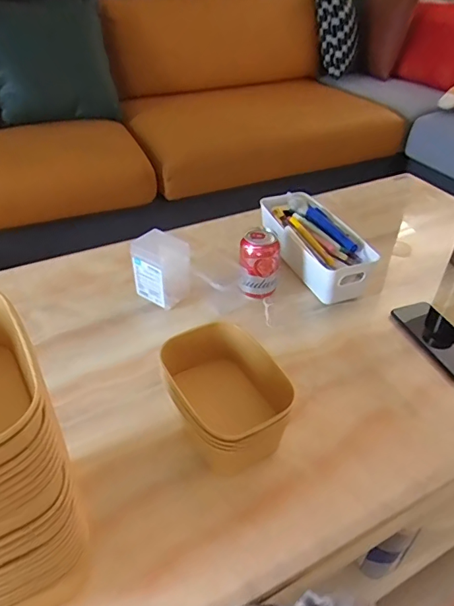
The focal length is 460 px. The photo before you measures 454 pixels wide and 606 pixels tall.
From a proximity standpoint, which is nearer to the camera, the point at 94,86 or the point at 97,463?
the point at 97,463

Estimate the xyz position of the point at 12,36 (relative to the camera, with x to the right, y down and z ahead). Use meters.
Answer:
(-0.647, -0.805, 1.398)

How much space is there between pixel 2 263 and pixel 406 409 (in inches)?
50.59

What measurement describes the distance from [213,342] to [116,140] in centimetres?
100.1

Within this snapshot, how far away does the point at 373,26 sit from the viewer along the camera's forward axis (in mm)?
1892

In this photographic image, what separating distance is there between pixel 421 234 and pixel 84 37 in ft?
3.967

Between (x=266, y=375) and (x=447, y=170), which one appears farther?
(x=447, y=170)

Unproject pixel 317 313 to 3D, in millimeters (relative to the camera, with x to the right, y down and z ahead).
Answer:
(146, 16, 745)

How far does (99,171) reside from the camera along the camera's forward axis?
1372 millimetres

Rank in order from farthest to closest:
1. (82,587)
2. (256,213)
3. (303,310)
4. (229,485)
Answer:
(256,213) > (303,310) > (229,485) > (82,587)

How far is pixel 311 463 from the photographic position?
54.7 cm

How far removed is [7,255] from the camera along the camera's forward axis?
1439 millimetres

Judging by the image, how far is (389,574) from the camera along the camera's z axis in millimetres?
744

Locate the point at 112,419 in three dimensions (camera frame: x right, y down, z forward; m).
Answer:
(-0.146, 0.148, 0.589)

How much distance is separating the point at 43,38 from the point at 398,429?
151.9 centimetres

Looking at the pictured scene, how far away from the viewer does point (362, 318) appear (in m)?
0.738

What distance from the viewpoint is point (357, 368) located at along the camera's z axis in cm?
65.6

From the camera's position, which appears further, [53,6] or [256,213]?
[53,6]

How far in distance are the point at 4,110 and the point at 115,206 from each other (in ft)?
1.439

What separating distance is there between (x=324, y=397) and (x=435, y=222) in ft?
2.079

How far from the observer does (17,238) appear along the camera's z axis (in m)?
1.432

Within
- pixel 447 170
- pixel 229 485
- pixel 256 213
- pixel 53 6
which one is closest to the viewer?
pixel 229 485

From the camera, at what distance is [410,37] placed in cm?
217.9
